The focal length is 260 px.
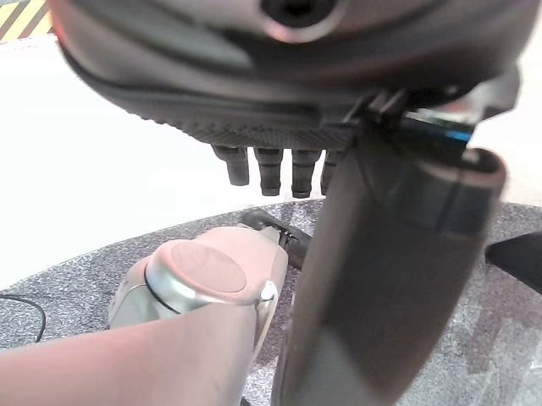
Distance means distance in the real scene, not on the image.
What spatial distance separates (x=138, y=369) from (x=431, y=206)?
0.106m

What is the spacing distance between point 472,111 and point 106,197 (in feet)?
1.951

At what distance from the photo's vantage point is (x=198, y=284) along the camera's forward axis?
16.0 centimetres

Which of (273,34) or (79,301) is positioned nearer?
(273,34)

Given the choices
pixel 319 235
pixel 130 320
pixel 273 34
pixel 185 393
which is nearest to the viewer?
pixel 273 34

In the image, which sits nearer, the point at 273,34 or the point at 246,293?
the point at 273,34

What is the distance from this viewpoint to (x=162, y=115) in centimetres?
6.0

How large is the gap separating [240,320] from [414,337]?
0.395 ft

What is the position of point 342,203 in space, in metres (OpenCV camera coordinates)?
(0.014, -0.002, 0.062)

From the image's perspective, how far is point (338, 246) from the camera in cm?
6.3

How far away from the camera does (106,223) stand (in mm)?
507

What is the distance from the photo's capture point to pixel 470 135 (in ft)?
0.206

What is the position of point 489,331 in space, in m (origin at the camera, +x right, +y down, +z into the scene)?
(0.449, 0.260, 0.557)

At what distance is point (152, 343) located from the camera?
3.97 inches

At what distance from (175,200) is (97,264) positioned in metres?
0.194

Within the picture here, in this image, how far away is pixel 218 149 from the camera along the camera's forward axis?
7.10 inches

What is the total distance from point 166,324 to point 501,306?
70.8 centimetres

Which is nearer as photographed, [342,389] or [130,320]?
[342,389]

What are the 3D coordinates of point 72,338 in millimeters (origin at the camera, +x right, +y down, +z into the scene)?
(-77, 46, 94)

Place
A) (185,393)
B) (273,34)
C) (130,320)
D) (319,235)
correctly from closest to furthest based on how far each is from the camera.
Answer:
(273,34), (319,235), (185,393), (130,320)

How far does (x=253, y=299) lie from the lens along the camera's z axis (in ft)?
0.614

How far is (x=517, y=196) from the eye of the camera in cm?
56.3

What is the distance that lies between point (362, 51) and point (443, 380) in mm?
716
